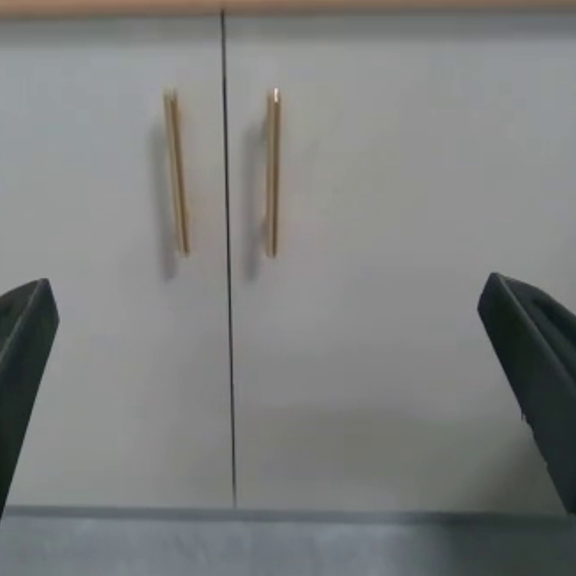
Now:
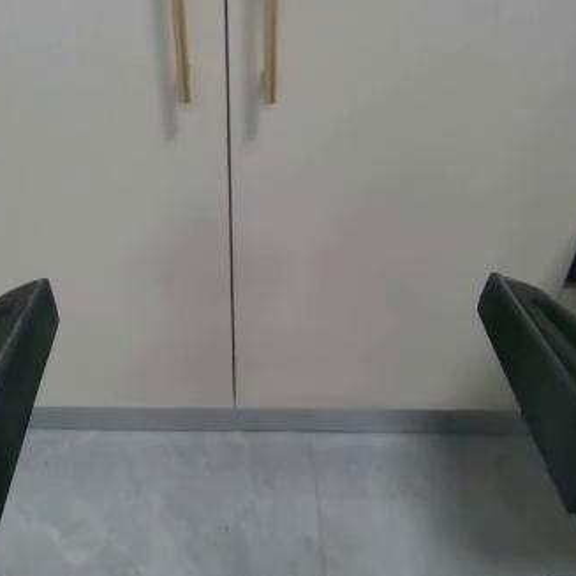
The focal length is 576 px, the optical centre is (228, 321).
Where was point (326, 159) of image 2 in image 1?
[329, 296]
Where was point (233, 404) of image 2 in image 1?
[232, 504]
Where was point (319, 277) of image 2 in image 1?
[321, 397]
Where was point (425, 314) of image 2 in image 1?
[429, 428]
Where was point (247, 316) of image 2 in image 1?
[247, 429]
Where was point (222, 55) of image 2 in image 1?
[221, 204]
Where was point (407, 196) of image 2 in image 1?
[412, 328]
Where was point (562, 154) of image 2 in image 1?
[572, 291]
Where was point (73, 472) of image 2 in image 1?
[71, 566]
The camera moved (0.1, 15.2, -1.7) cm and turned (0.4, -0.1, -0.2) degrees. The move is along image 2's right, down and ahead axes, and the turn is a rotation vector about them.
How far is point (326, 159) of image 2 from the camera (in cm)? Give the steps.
Same point in image 1: (329, 296)
Lens distortion: small
Corrected for the turn = (329, 296) rotated by (-0.4, 0.1, 0.2) degrees = (330, 300)
Shift in y = 300 - 159 = 141 px
Pixels from centre = 300 - 321 = -21 px
Depth = (focal length × move down - pixels from centre × move ahead) / shift = (576 × 15.2 - (-21) × (-1.7)) / 141 = (8755.2 - 35.7) / 141 = 8719.5 / 141 = 61.8 cm
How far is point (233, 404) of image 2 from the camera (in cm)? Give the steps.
Same point in image 1: (232, 504)
Lens distortion: small
Corrected for the turn = (232, 504) rotated by (-0.4, 0.1, 0.2) degrees = (232, 508)
Shift in y = 508 - 404 = 104 px
Pixels from centre = 508 - 321 = 187 px
Depth = (focal length × move down - pixels from centre × move ahead) / shift = (576 × 15.2 - 187 × (-1.7)) / 104 = (8755.2 - (-317.9)) / 104 = 9073.1 / 104 = 87.2 cm
